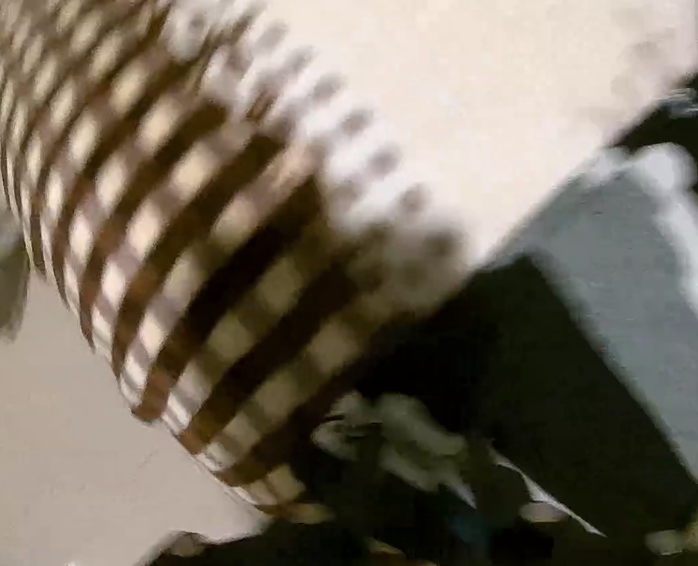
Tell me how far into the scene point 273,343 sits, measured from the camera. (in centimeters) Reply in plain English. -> In camera coordinates, point 273,343 has a depth of 13.2 cm.
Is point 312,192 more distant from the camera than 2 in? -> Yep.
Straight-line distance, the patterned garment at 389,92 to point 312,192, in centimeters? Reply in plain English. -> The patterned garment at 389,92 and point 312,192 sit about 5.0 cm from each other.
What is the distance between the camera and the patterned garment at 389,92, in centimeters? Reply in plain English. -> The patterned garment at 389,92 lies at roughly 14.4 cm from the camera.
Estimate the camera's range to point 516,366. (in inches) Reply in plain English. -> The camera sees point 516,366 at a depth of 5.6 in.
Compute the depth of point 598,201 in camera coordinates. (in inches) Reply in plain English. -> The z-distance from the camera to point 598,201 is 6.1 in.
